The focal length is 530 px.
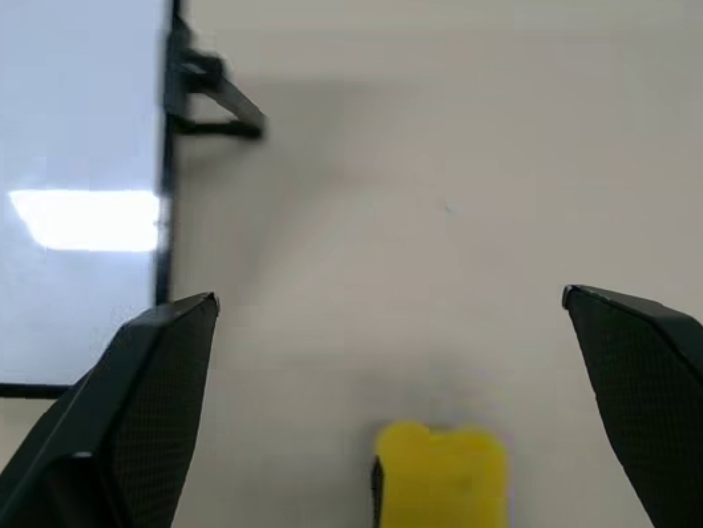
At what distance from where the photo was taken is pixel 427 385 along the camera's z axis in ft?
0.607

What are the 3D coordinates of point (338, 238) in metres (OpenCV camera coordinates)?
(-0.006, -0.011, 0.220)

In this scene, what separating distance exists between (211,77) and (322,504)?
0.490ft

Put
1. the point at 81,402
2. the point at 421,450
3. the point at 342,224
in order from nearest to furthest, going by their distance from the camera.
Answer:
the point at 81,402 < the point at 421,450 < the point at 342,224

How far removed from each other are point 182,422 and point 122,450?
0.062ft

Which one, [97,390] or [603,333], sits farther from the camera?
[603,333]

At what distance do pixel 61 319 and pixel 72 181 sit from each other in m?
0.046

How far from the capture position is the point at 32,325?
0.550 feet

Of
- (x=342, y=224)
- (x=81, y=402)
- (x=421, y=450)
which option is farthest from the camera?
(x=342, y=224)

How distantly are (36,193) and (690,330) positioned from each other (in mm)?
185

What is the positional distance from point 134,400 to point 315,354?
0.429 feet

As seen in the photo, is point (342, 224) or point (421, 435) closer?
point (421, 435)

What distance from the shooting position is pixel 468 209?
23.3 centimetres

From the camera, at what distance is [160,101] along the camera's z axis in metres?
0.179

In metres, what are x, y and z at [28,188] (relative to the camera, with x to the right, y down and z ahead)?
(-0.107, -0.025, 0.170)

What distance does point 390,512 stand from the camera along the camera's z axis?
14.8cm

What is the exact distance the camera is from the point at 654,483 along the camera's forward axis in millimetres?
77

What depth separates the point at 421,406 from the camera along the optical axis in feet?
0.592

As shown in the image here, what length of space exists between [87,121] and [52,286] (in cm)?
5.6

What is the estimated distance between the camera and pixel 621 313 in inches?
3.34

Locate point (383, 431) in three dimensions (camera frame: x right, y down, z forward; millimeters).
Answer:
(11, 57, 179)

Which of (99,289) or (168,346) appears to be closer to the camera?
(168,346)

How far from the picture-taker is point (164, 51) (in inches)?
7.08
